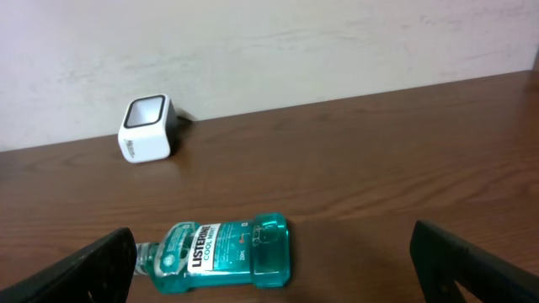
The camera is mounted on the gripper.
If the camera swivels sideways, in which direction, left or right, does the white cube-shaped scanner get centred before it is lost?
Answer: left
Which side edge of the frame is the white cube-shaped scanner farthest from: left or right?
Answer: right
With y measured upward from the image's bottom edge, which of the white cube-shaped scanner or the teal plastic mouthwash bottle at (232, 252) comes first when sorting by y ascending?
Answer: the teal plastic mouthwash bottle
